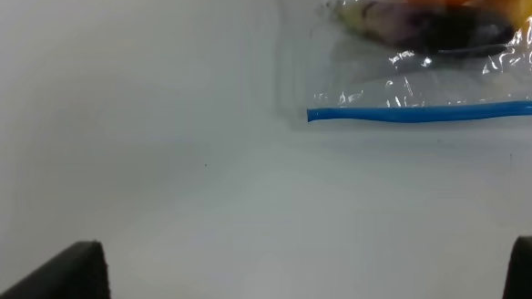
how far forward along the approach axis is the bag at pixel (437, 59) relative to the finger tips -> ~38.3 cm
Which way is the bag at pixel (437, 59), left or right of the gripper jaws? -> right
